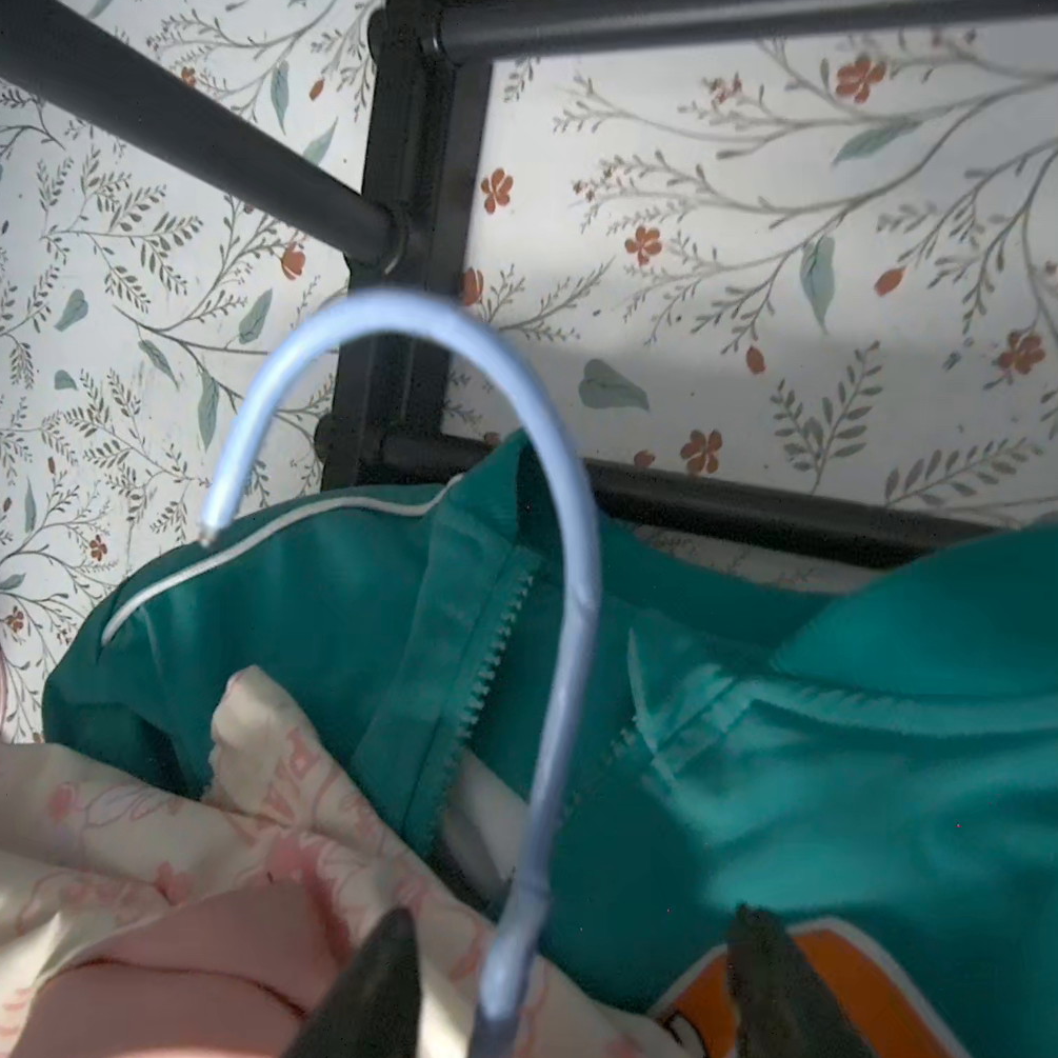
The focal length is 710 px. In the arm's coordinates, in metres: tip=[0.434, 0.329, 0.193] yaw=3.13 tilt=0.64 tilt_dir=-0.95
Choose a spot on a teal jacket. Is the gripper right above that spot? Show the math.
Teal jacket: pixel (880, 757)
Where the gripper would land: (700, 821)
Offset right in the image: about 0.035 m
Offset up in the image: about 0.016 m
Image right, in the arm's axes = (cos(yaw), sin(yaw)) = (cos(3.13), sin(3.13)) = (-1.000, 0.012)
Image up, in the arm's axes = (-sin(yaw), cos(yaw)) = (-0.012, -1.000)
Move = offset right * image right + offset up * image up = 0.035 * (-1.000, 0.012) + 0.016 * (-0.012, -1.000) = (-0.035, -0.016) m
Goal = tip + move = (0.434, 0.329) + (-0.035, -0.016) = (0.399, 0.313) m
Length of the move = sqrt((-0.035)^2 + (-0.016)^2) = 0.038 m
Lined up (within 0.02 m)? 0.038 >= 0.02, so no
